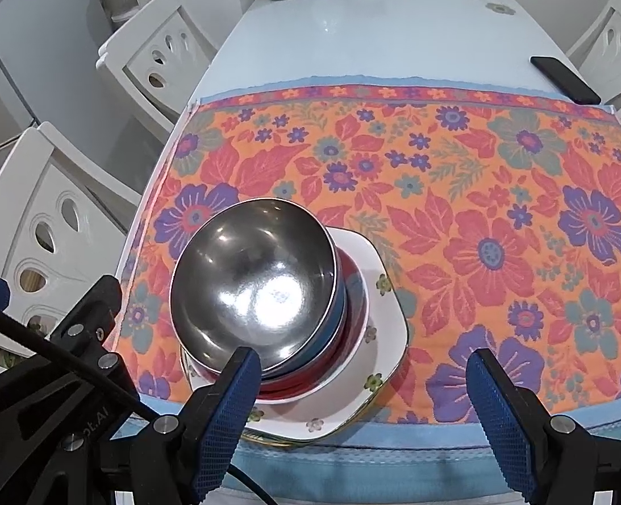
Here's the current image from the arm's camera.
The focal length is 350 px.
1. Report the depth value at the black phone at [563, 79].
47.0 cm
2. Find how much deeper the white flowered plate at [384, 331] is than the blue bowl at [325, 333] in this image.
7.0 cm
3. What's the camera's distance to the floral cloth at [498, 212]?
35.4 cm
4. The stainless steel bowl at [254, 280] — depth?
23.4 cm
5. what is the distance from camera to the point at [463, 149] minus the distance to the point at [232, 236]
16.7 cm
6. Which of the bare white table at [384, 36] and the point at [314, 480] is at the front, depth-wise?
the point at [314, 480]
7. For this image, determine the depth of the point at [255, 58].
61.7 cm
